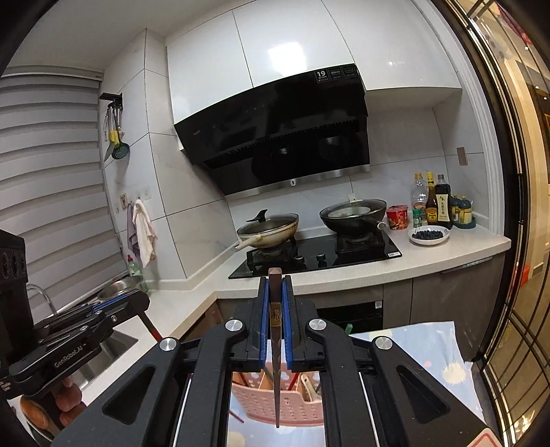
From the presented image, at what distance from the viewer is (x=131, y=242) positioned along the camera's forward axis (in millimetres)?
870

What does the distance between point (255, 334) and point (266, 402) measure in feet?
1.029

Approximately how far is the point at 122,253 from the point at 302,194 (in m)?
1.135

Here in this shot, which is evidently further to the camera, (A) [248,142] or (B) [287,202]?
(B) [287,202]

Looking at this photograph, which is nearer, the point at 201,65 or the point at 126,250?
the point at 201,65

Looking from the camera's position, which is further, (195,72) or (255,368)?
(195,72)

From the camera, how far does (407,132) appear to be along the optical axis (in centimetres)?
98.5

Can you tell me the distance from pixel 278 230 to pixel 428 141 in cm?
105.5

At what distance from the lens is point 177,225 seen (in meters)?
0.905

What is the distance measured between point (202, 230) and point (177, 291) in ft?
1.152

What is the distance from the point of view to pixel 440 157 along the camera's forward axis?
95.4cm

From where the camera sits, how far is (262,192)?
4.155 feet

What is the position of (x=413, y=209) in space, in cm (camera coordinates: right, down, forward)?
(74.5, -11.8, 98.2)

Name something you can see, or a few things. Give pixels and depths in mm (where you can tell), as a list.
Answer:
- dark brown chopstick (276, 364)
- pink basket (261, 403): 277 mm
- pale blue dotted cloth (437, 347): 341 mm

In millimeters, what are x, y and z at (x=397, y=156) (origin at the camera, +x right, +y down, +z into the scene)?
(703, -435, 1044)

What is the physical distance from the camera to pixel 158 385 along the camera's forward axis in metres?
0.044

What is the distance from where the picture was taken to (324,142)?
3.253 ft

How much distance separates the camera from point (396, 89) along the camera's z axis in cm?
64.5
